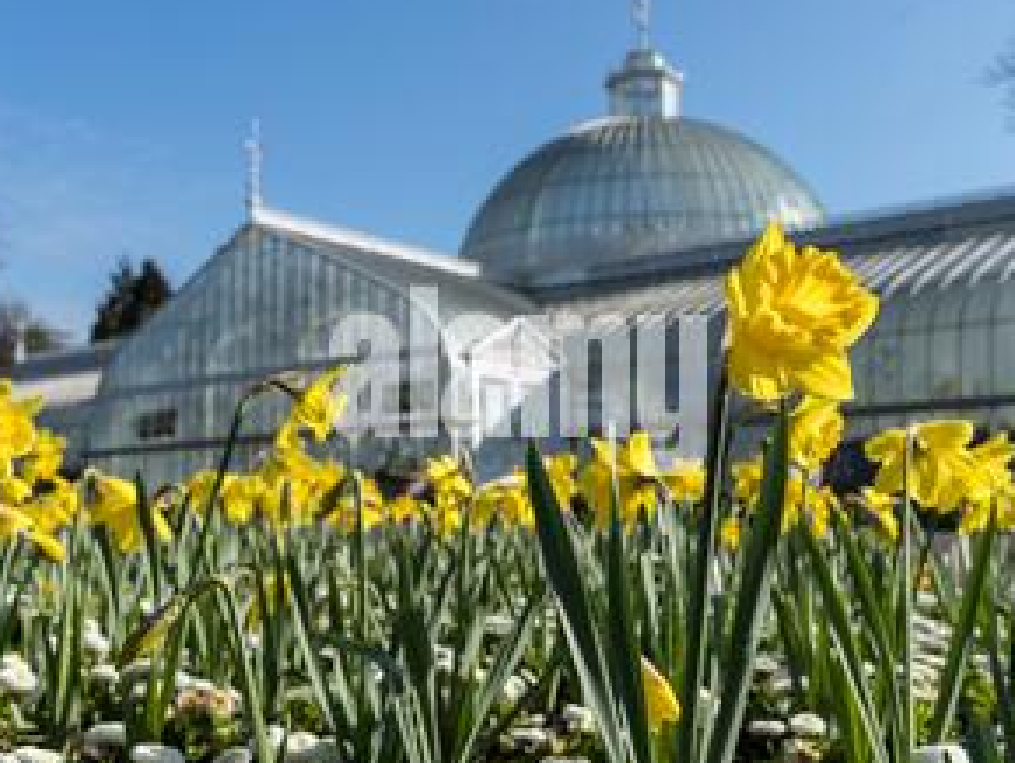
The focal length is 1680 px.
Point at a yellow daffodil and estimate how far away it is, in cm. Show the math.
Position in the image: (792, 320)
Endpoints: (778, 225), (799, 390)
Size in pixels = √((799 - 778)² + (390 - 225)²) = 166 px
Actual size ≈ 8.0 cm
Distance from the camera = focal length · actual size / size in pixels = 1680 · 8.0 / 166 = 81.0 cm
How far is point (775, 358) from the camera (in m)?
0.808
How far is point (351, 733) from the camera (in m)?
0.896
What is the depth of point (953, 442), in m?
0.887
